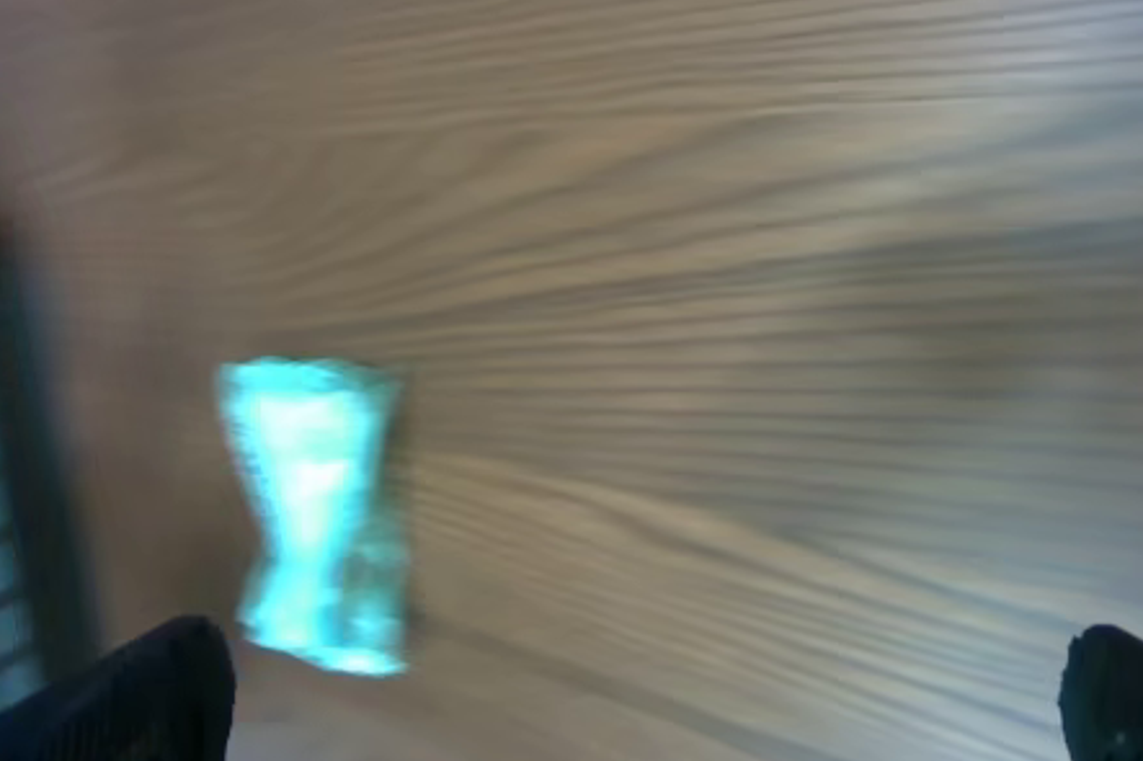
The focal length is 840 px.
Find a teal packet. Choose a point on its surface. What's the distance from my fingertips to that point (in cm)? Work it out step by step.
Where the fingertips would meet: at (664, 665), depth ~ 9.5 cm
Teal packet: at (308, 411), depth ~ 33.2 cm
Forward = object depth - fingertip depth = 33.2 - 9.5 = 23.7 cm
Right of the fingertips ~ -14.2 cm
Down from the fingertips ~ -1.3 cm
Total distance = sqrt(forward**2 + right**2 + down**2) = sqrt(23.7**2 + (-14.2)**2 + (-1.3)**2) = 27.7 cm
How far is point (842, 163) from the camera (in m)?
0.224
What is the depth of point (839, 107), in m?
0.222
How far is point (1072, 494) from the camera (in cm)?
20.7
